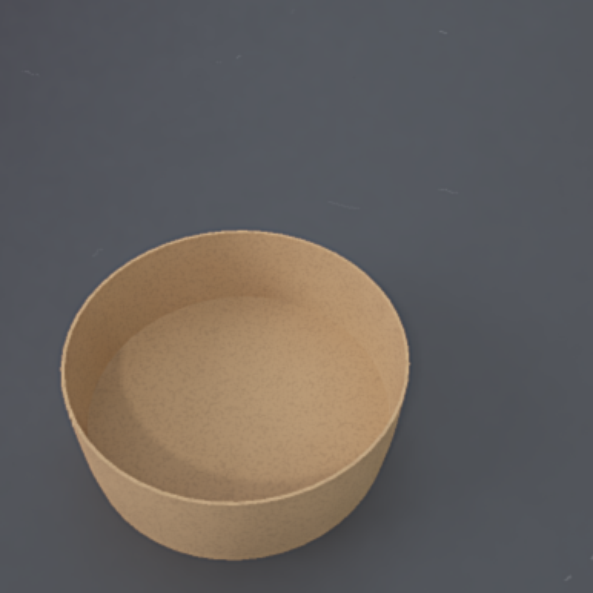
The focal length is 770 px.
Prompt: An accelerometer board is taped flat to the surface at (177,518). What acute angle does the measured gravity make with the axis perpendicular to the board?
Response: 89°.

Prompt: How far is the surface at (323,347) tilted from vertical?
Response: 90°.

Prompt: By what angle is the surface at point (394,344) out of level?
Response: 89°.

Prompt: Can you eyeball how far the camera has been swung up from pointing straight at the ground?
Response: 42°.

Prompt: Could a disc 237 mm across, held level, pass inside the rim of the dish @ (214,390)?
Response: No.

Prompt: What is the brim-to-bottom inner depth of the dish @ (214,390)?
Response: 39 mm.

